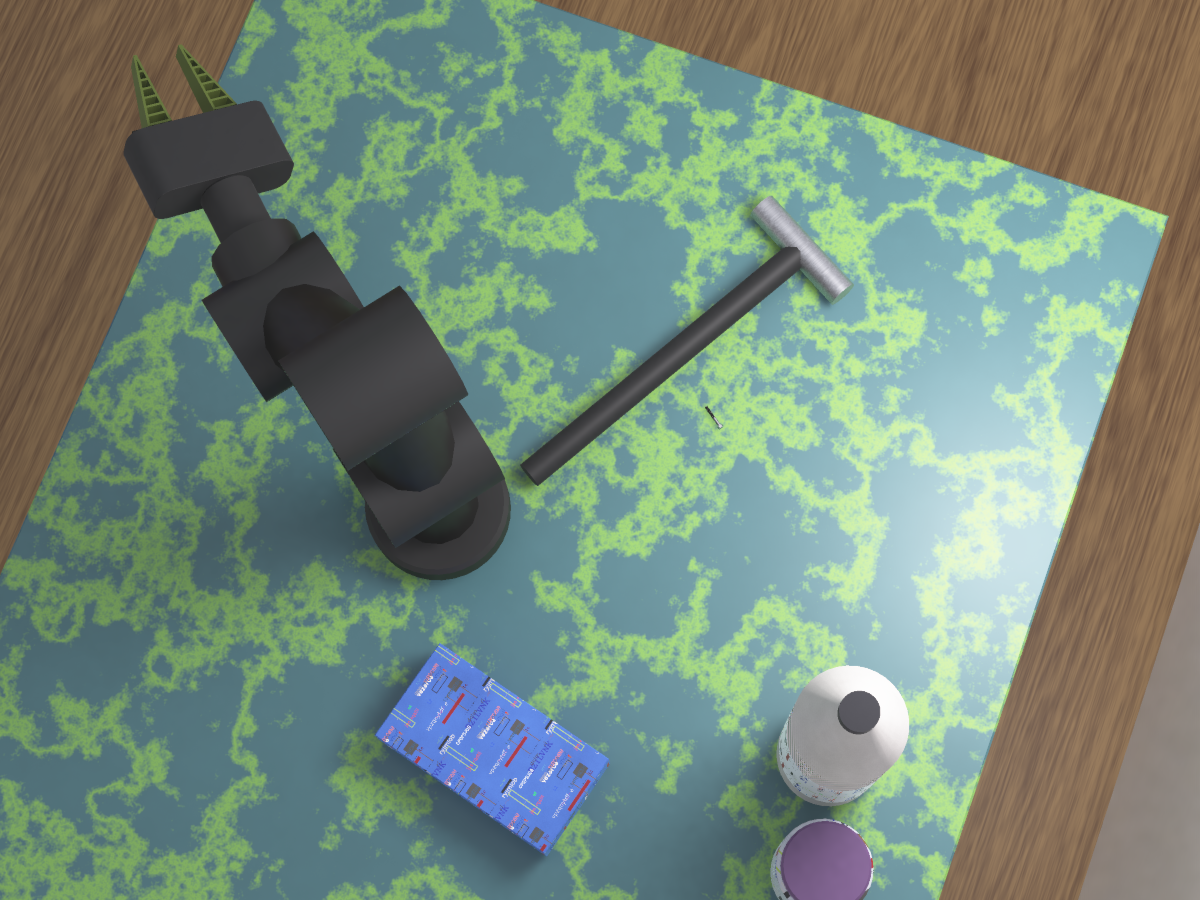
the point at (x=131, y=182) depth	3.0 meters
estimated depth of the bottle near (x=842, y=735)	1.6 meters
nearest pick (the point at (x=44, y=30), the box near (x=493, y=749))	the box near (x=493, y=749)
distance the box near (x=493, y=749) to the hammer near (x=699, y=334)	0.4 meters
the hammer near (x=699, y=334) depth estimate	2.0 meters
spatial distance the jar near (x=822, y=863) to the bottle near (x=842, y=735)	0.2 meters
